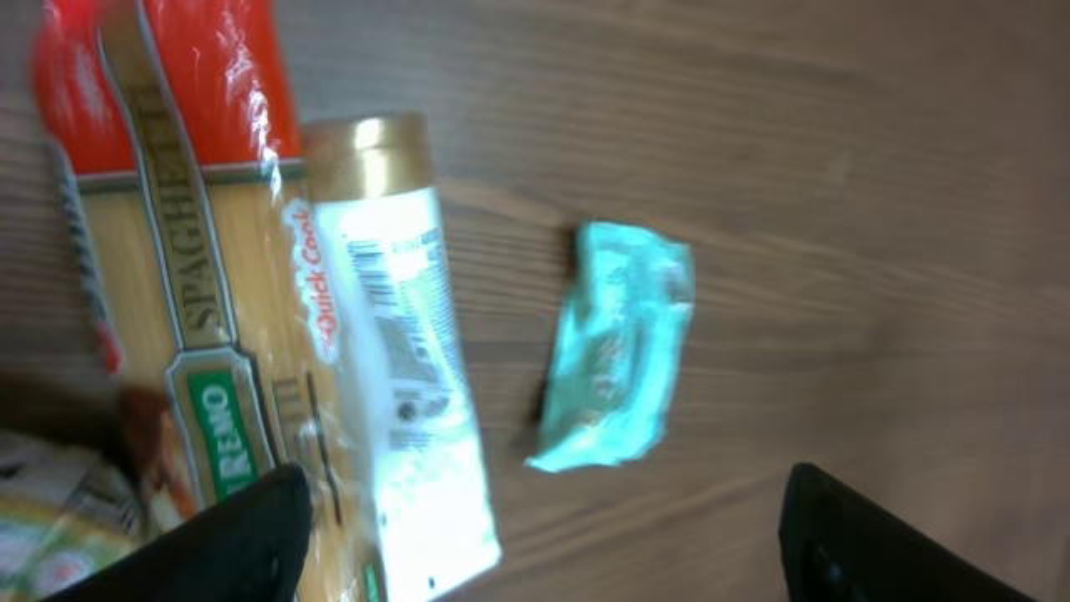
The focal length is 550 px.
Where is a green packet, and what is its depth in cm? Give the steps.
Pixel: (629, 303)
Edge pixels: (592, 464), (645, 229)
Span in the image = sqrt((645 - 592)^2 + (464 - 229)^2) = 241 px
True span: about 12.1 cm
Distance = focal length * true span / span in the image = 550 * 12.1 / 241 = 27.6 cm
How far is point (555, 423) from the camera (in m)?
0.26
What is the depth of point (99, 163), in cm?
15.0
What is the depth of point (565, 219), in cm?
27.2
